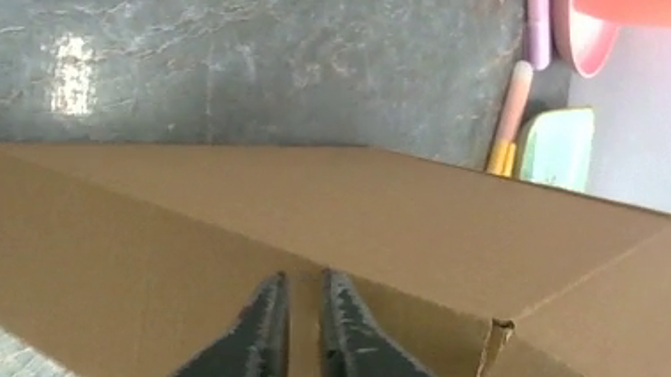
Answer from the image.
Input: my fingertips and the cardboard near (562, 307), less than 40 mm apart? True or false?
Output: false
